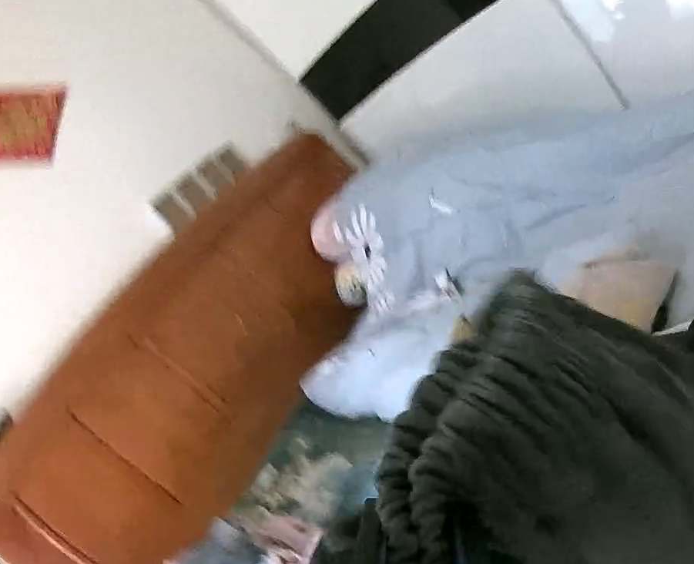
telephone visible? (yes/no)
no
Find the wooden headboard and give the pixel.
(170, 357)
